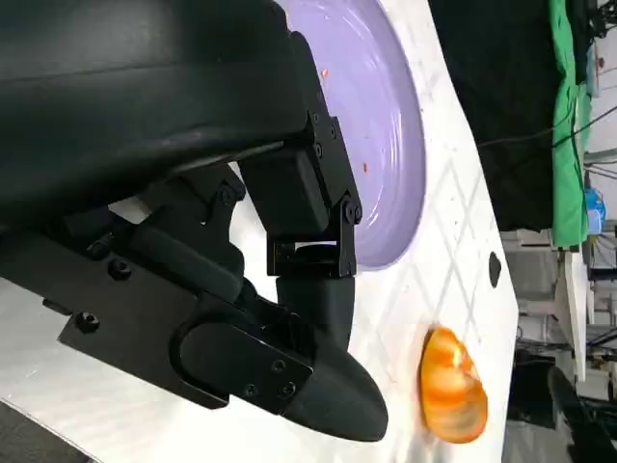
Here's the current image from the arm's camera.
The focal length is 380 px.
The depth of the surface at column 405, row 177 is 0.319 meters.
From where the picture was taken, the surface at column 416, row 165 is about 0.320 meters away.
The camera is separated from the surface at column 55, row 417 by 0.131 meters.
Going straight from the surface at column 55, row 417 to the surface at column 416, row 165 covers 0.286 meters.
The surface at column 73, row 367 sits 0.137 meters from the camera.
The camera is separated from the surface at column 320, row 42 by 0.253 meters.
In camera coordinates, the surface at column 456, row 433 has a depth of 0.346 meters.
